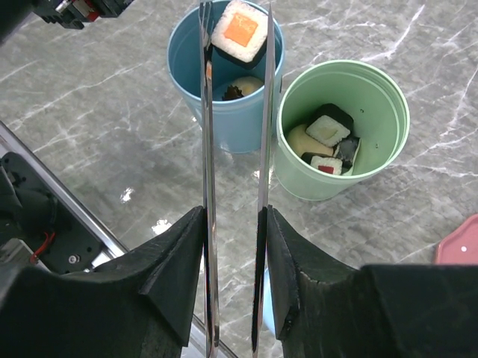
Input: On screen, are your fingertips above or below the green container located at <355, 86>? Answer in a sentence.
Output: In the image, the fingertips are below the green container located at <355, 86>.
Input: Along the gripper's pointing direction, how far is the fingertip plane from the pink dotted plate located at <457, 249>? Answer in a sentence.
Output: I'd say 0.078 meters.
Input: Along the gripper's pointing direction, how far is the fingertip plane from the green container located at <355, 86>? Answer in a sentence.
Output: I'd say 0.163 meters.
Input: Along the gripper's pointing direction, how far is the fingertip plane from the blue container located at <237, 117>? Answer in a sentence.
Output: I'd say 0.140 meters.
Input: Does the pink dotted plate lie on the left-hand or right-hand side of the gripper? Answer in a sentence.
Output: I'm going with right.
